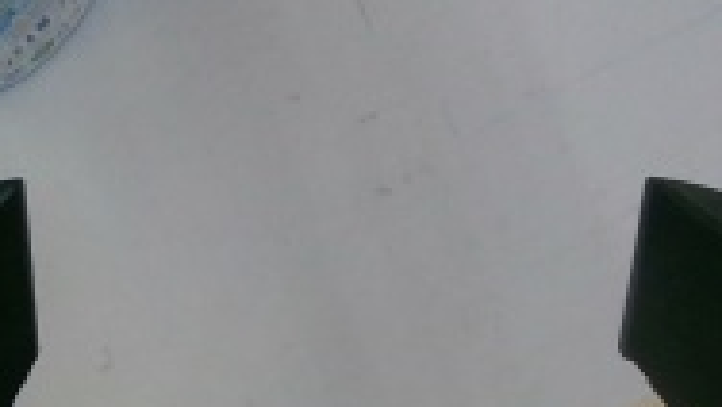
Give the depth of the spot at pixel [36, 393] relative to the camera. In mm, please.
282 mm

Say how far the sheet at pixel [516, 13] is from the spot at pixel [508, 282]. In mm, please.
100 mm

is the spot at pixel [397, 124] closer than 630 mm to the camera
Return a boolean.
true

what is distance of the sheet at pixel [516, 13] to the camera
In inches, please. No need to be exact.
13 in

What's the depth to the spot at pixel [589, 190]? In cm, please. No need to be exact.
33 cm

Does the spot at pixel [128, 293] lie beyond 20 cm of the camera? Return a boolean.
true

